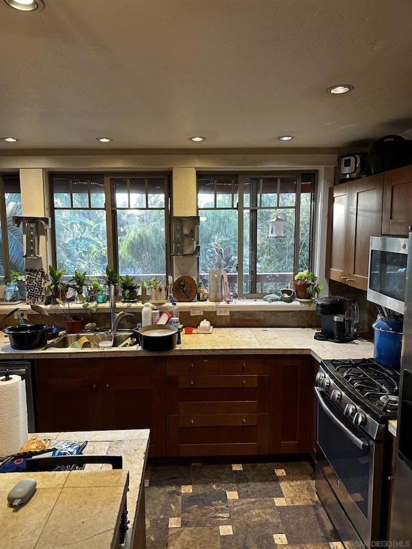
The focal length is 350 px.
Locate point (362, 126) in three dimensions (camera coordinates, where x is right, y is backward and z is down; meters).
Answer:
(1.10, -2.43, -1.04)

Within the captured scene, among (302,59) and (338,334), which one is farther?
(338,334)

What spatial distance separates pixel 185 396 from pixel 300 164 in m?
2.19

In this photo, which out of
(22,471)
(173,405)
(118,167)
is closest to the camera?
(22,471)

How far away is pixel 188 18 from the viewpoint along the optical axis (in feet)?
4.01

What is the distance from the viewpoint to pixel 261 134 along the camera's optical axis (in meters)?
2.61

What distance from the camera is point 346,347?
8.38 feet

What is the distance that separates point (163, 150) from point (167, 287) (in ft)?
4.04

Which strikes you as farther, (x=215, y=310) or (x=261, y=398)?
(x=215, y=310)

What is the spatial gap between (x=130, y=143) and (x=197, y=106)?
3.27ft

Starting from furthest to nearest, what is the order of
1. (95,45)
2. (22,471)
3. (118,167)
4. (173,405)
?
(118,167) → (173,405) → (95,45) → (22,471)

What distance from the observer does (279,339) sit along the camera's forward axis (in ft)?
9.09

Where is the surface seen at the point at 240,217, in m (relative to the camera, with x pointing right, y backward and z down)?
(0.33, -3.30, -0.54)

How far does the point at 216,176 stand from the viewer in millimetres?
3277

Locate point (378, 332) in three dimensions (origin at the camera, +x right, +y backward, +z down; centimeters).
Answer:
(106, -212, 36)

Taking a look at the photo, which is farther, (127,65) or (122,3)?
(127,65)

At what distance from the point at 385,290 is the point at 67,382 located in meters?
2.25

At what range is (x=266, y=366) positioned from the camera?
2.58m

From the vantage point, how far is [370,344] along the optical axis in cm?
263

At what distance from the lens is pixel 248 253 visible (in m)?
3.36

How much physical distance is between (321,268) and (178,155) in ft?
5.40

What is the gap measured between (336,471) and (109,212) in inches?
107

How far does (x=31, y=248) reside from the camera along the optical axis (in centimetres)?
312
